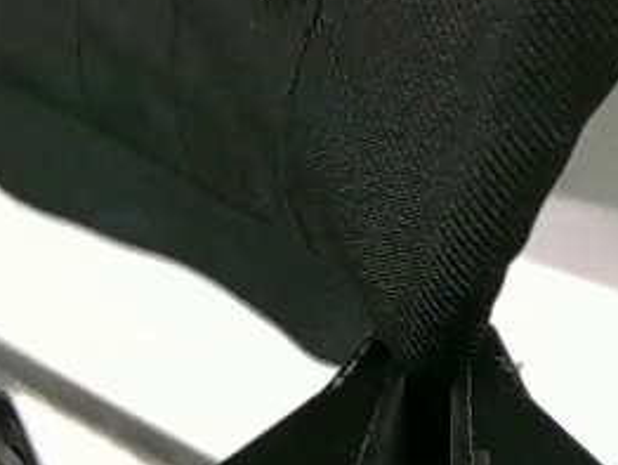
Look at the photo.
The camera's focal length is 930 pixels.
**what is distance between the spot at (109, 336) and the spot at (404, 452)
A. 33 centimetres
B. 49 centimetres**
A.

**How far is the spot at (477, 423) from me, looking through this camera?
A. 10 centimetres
B. 6 centimetres**
A.

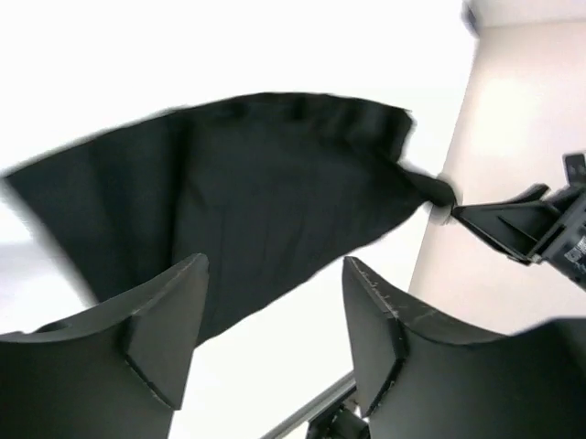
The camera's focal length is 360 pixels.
**what is distance between the spot at (409, 267) and the spot at (364, 398)
A. 72 centimetres
B. 107 centimetres**
A.

**How far is the spot at (464, 45) from me, looking through this camera?
A. 68 centimetres
B. 33 centimetres**
A.

